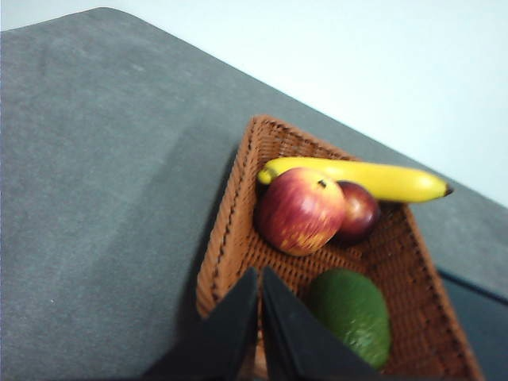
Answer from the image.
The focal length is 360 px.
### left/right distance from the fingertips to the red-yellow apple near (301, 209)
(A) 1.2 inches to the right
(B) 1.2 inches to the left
(A)

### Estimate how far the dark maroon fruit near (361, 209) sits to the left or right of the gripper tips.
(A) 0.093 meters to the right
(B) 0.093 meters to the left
(A)

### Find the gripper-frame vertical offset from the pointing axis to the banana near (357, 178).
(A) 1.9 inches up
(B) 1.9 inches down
(B)

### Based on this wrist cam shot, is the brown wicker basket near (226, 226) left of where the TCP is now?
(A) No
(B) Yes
(B)

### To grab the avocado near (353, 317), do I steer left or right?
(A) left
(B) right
(B)

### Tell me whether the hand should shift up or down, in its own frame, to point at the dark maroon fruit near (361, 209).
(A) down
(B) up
(A)

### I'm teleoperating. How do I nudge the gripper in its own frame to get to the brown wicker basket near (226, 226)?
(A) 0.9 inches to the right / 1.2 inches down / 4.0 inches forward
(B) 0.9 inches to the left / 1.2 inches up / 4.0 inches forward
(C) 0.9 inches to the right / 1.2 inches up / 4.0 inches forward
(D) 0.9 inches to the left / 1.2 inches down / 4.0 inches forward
(D)

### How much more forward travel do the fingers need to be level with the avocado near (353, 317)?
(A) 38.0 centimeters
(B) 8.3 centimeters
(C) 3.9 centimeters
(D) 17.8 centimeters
(B)

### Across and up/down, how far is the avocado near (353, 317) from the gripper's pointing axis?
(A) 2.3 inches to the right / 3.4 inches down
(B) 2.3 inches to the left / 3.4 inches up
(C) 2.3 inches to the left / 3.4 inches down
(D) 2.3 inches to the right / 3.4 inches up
(A)

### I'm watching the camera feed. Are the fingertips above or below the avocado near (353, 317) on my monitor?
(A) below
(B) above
(B)

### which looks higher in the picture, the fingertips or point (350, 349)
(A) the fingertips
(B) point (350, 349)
(A)

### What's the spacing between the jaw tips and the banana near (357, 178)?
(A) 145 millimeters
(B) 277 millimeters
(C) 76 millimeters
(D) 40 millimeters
(B)

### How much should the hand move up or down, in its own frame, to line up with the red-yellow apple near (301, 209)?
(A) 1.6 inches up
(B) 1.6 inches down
(B)

